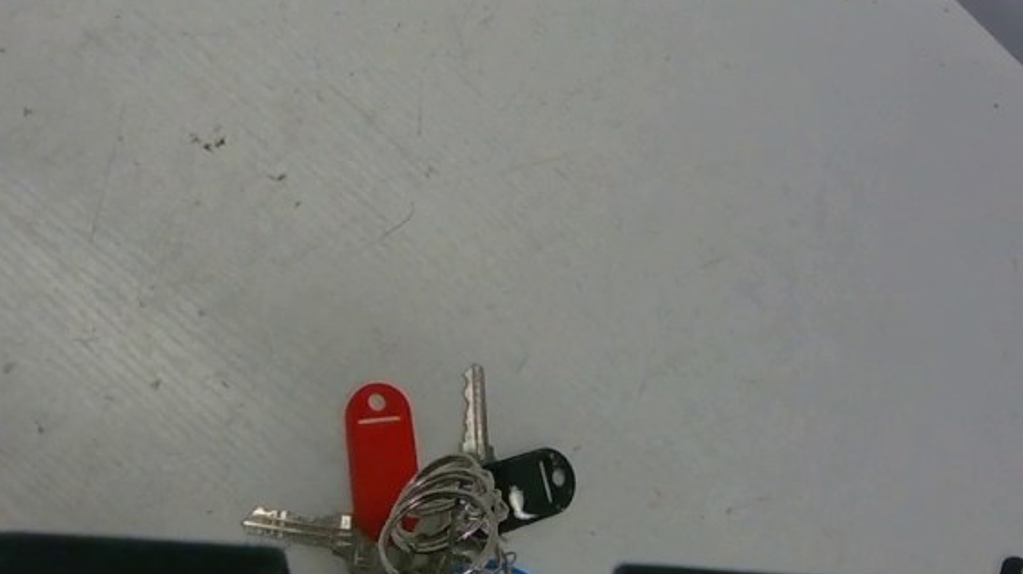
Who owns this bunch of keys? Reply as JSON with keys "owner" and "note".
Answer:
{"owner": null, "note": "can't tell from the photo"}
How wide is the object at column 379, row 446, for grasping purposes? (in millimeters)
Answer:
21
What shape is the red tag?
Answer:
It's a long, flat strip with a rounded end and a small round hole near that end.
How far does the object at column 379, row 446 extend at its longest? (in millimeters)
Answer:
40
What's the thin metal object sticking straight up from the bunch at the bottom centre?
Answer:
A key
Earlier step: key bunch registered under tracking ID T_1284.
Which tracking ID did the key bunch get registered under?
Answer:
T_1284
